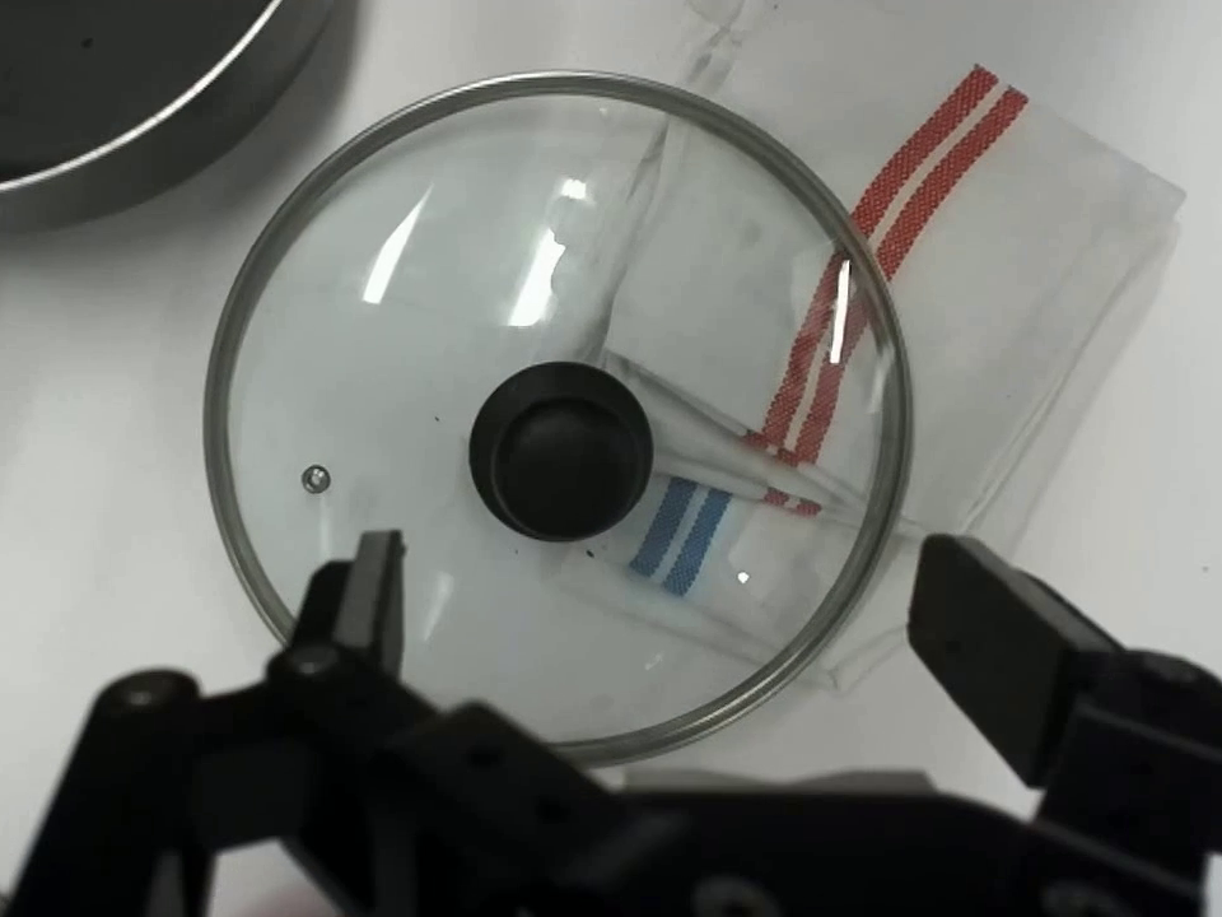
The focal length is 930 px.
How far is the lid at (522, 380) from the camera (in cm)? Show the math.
Actual size ≈ 25.1 cm
Edge pixels: (245, 265), (887, 533)
Size in the image = √((887 − 245)² + (533 − 265)²) = 696 px
Depth = focal length × actual size ÷ size in the image = 930 × 25.1 ÷ 696 = 33.5 cm
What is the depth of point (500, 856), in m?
0.082
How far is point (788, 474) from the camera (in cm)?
33.6
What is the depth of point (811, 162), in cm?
31.8
